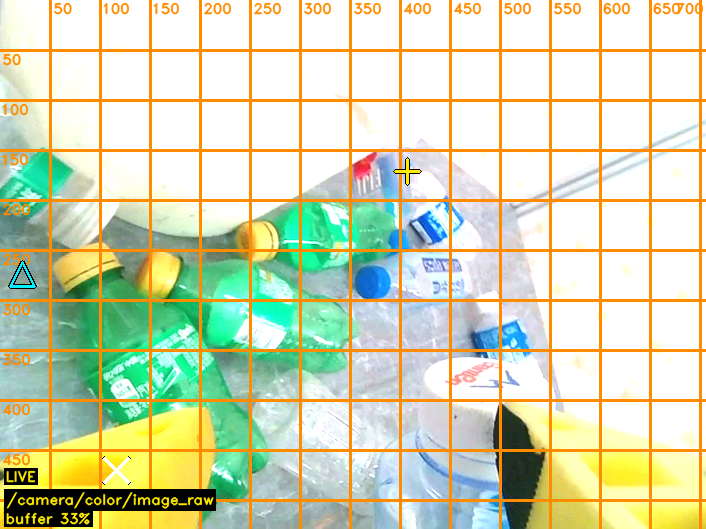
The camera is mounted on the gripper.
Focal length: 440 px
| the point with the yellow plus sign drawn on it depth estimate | 50.0 centimetres. |
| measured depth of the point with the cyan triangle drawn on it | 24.1 centimetres. |
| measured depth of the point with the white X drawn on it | 6.7 centimetres. |
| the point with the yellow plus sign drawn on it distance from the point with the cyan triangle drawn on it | 37.9 centimetres. |
